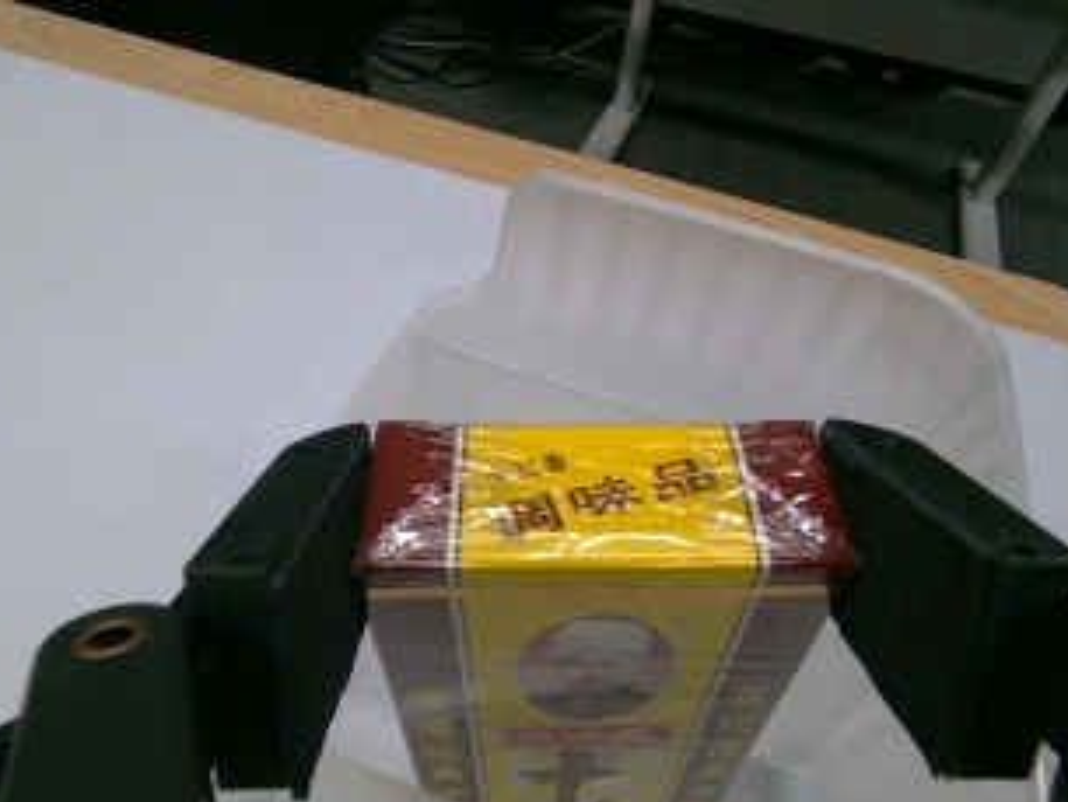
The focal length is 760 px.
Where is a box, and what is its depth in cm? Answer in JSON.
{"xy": [600, 562], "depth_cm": 8.2}
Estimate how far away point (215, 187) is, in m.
0.330
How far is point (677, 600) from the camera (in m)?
0.085
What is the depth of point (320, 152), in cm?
35.3
